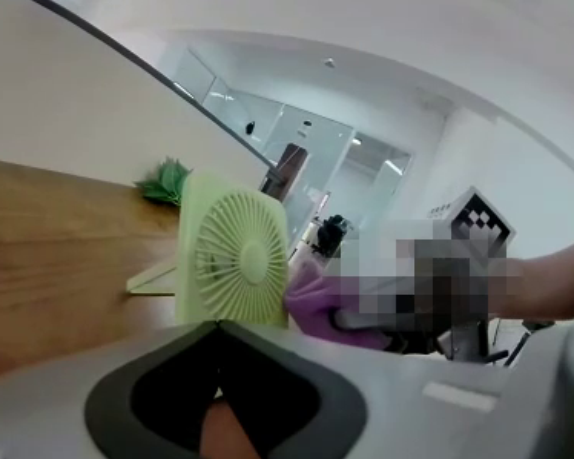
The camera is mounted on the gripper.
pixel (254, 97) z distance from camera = 3.80 m
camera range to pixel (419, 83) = 1.59 m
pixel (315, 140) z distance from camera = 3.67 m
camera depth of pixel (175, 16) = 1.97 m
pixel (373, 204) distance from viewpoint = 3.56 m
